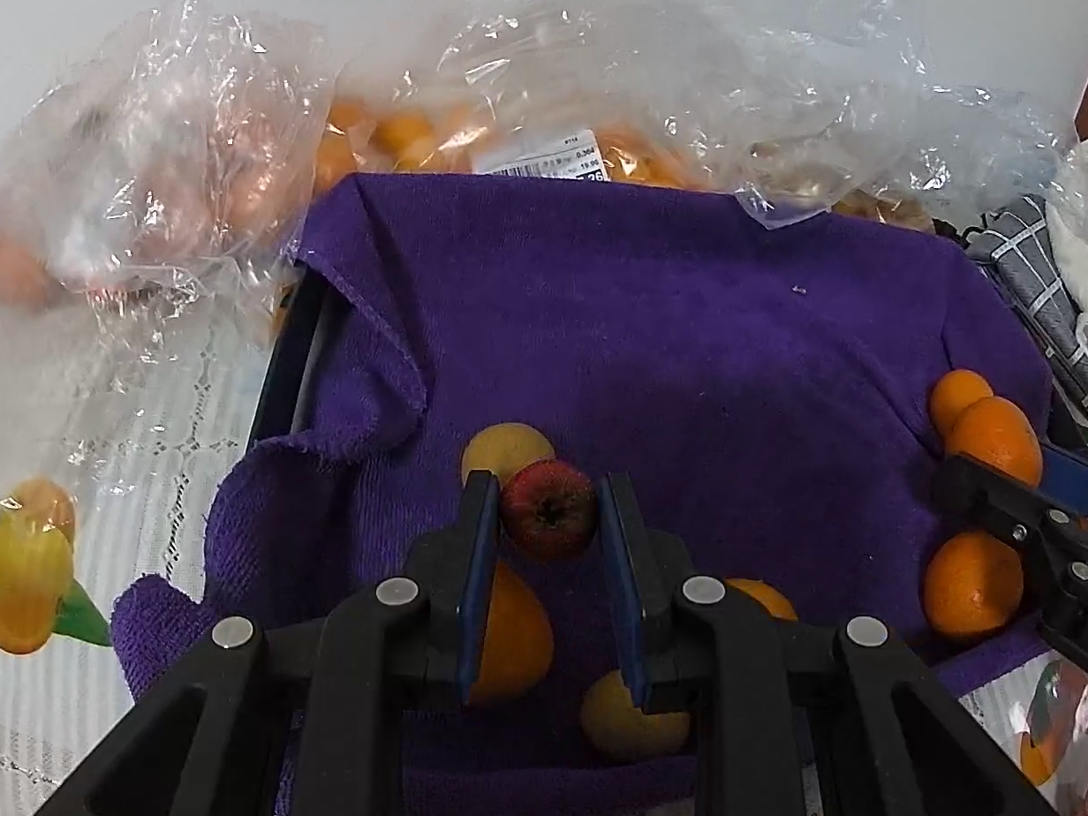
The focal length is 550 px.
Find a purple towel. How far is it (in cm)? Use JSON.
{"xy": [645, 338], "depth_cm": 20.4}
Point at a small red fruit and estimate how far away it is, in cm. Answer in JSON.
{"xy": [549, 512], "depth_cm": 11.2}
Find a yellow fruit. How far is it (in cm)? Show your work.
Location: (508, 449)
Edge pixels: (461, 476), (538, 431)
Size in the image = √((538 − 461)² + (476 − 431)²) = 89 px
Real size ≈ 2.4 cm
Distance = focal length × real size ÷ size in the image = 550 × 2.4 ÷ 89 = 14.8 cm
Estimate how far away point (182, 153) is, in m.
0.167
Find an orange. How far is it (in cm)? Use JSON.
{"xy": [512, 638], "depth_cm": 10.3}
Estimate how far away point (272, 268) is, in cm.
16.5
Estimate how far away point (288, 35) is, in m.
0.195
